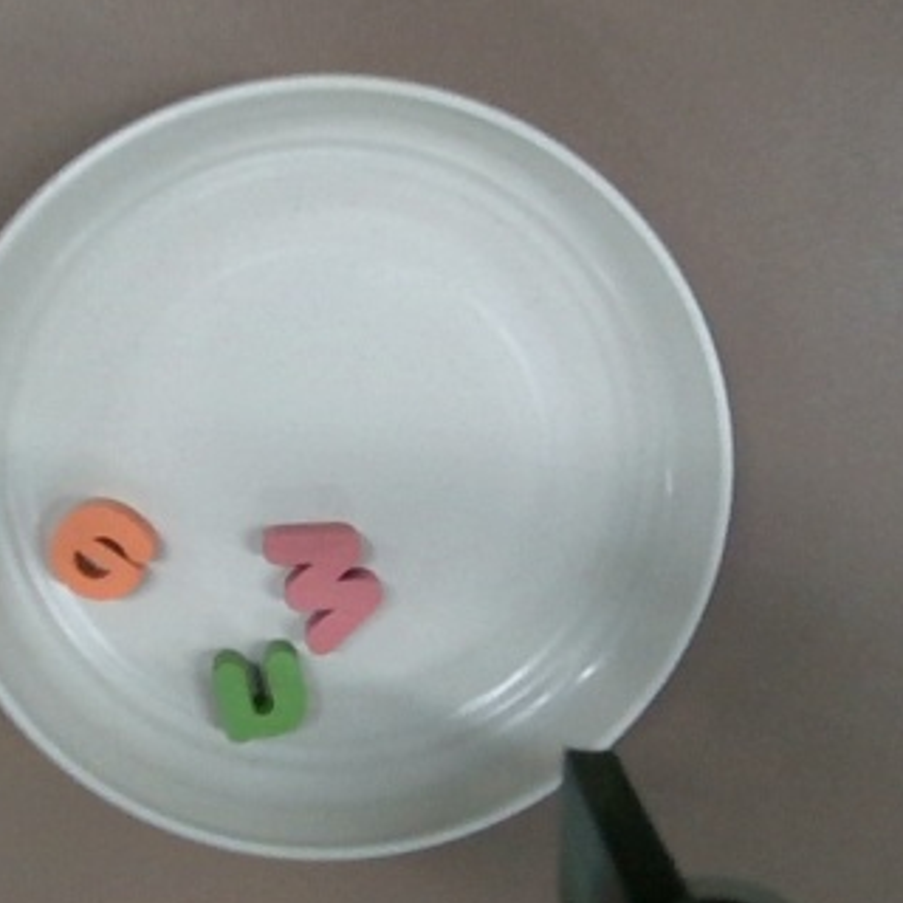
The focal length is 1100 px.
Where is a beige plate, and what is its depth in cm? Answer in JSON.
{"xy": [362, 294], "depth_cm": 27.7}
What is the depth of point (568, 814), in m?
0.143
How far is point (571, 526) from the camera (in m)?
0.287
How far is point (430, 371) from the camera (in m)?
0.281
